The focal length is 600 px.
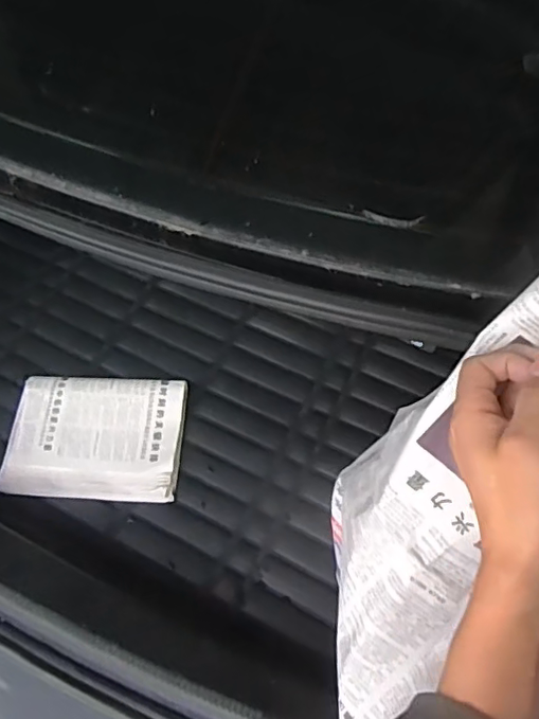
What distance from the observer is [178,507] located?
973 mm

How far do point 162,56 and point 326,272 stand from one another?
0.821 feet

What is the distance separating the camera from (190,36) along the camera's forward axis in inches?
21.12

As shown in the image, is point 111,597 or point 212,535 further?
point 212,535

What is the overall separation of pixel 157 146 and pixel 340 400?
0.603m

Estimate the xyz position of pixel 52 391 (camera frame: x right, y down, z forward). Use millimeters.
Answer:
(-378, 55, 1041)

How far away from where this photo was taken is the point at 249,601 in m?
0.884

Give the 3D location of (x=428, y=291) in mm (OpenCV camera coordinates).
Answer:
(131, -56, 498)

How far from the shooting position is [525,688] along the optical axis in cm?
31.3

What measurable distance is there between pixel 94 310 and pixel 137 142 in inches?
25.90

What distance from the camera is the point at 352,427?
3.273 ft

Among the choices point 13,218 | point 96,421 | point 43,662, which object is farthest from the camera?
point 96,421

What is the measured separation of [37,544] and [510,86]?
833 mm

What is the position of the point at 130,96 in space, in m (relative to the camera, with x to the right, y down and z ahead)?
(-0.126, -0.239, 0.540)

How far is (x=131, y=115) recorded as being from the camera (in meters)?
0.537

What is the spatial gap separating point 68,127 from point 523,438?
0.474 meters

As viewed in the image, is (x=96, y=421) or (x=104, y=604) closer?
(x=104, y=604)

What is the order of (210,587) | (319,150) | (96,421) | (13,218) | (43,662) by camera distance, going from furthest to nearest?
(96,421) > (210,587) > (43,662) > (13,218) > (319,150)

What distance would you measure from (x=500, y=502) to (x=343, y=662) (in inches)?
10.08

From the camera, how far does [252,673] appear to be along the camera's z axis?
73.1 centimetres

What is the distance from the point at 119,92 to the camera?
543 millimetres

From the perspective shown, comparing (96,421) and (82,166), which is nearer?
(82,166)

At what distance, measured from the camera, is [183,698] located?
2.289 feet
